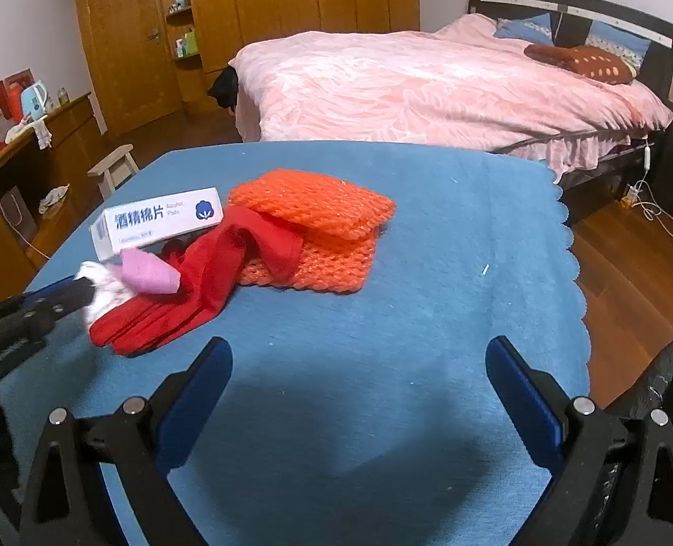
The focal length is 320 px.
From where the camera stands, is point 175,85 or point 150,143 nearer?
point 150,143

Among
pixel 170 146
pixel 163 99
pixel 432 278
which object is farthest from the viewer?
pixel 163 99

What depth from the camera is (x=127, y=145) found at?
4.654 ft

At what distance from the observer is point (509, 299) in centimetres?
18.9

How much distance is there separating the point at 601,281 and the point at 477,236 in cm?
88.5

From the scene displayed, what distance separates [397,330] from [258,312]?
9.3 centimetres

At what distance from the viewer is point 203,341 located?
197mm

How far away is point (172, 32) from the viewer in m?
1.99

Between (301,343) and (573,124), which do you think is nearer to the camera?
(301,343)

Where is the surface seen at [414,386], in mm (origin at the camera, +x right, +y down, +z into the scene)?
(42, 63, 161)

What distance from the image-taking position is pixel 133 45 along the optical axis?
2052mm

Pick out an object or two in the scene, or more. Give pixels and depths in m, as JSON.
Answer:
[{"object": "bed", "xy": [435, 83], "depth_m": 0.533}, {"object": "small white stool", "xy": [115, 167], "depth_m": 1.395}]

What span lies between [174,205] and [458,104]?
55.4 cm

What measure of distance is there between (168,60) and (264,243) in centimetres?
346.7

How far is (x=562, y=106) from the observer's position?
0.58 meters

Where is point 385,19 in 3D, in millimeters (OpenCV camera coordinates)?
(453, -2587, 2410)

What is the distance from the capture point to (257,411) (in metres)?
0.16

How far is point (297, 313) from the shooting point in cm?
20.5
